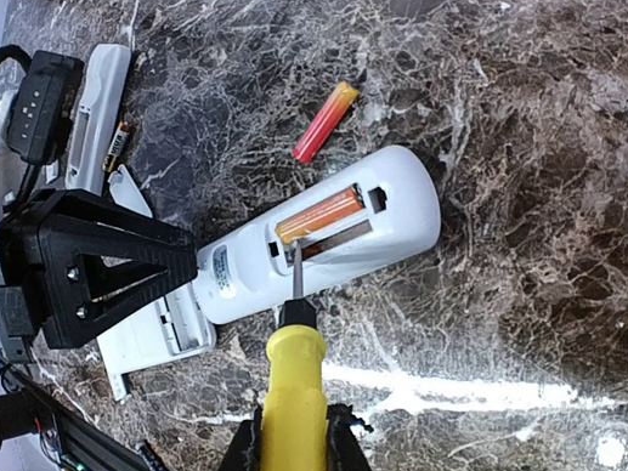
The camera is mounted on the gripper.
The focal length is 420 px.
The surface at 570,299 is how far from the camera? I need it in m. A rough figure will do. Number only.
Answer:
0.14
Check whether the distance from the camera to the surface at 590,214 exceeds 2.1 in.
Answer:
Yes
